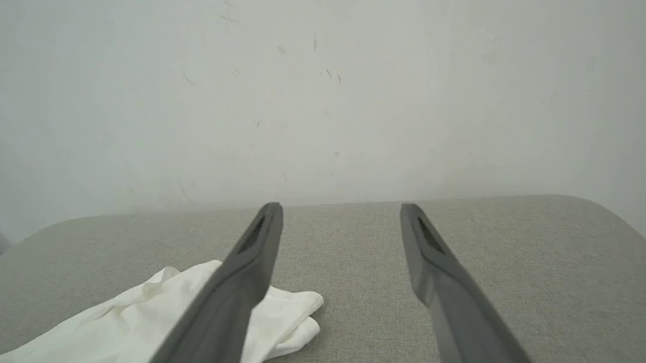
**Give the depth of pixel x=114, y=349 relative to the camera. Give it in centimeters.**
approximately 31.2 cm

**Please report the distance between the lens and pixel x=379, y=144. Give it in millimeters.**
approximately 614 mm

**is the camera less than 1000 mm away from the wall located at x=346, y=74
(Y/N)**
Y

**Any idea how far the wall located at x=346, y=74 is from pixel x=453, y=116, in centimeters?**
approximately 21.6 cm

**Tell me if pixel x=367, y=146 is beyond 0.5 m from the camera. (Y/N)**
Y

